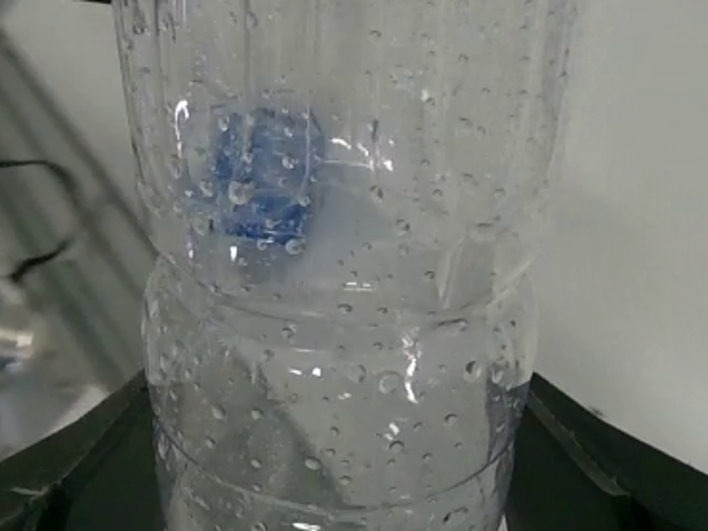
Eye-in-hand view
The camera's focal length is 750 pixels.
The spot at (342, 455) closer than the spot at (644, 262)?
yes
Distance of the spot at (98, 522) from the lens (centimeters)?
9.8 centimetres
Tell me the distance from the viewpoint to the spot at (613, 526). In centimeters, please.
8.1 centimetres
